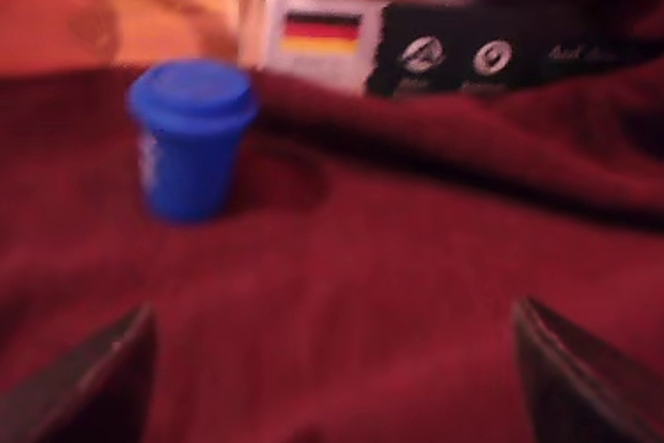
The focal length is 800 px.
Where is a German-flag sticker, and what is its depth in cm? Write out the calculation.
Position in the image: (307, 32)
Endpoints: (282, 31), (358, 35)
Apparent size = sqrt((358 - 282)^2 + (35 - 31)^2) = 76 px
Actual size: about 2.6 cm
Depth = focal length * actual size / apparent size = 800 * 2.6 / 76 = 27.4 cm
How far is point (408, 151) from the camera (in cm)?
26.2
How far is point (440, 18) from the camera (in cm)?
27.5
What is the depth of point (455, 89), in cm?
29.0
